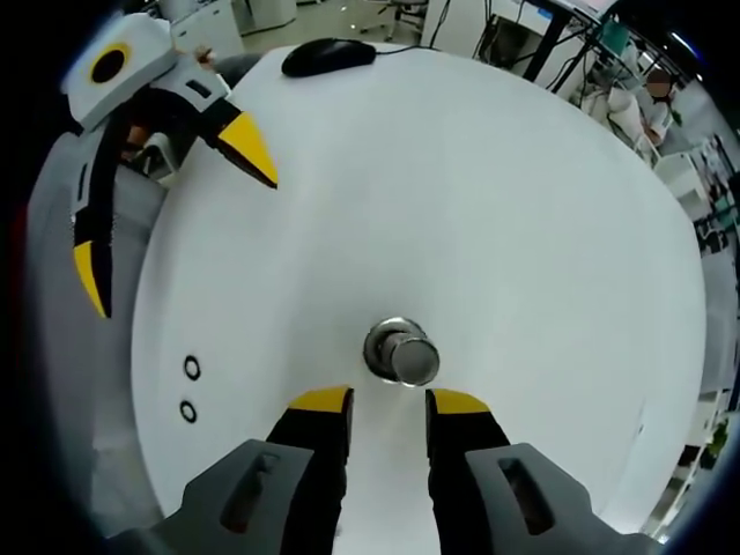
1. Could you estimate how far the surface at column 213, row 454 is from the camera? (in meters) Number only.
0.123
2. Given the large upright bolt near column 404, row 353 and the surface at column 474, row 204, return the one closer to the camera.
large upright bolt near column 404, row 353
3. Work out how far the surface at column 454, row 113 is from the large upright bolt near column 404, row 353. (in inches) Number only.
8.9
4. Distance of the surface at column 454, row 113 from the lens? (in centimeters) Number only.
18.8
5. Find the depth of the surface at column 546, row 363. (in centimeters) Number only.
14.6
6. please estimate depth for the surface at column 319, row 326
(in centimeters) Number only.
14.7
